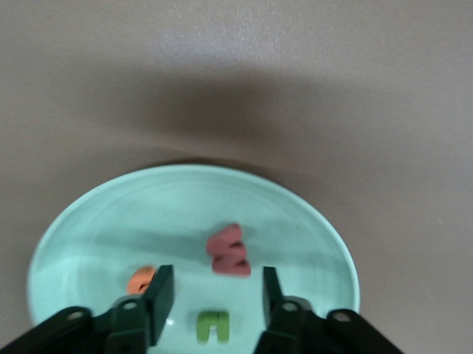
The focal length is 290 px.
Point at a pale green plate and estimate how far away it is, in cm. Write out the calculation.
Location: (155, 215)
Endpoints: (33, 259), (351, 259)
Apparent size = 351 - 33 = 318 px
Physical size ≈ 18.1 cm
Distance from the camera = focal length × physical size / apparent size = 290 × 18.1 / 318 = 16.5 cm
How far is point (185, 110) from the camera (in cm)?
15.9
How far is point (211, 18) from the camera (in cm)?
14.3
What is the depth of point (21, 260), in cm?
19.3
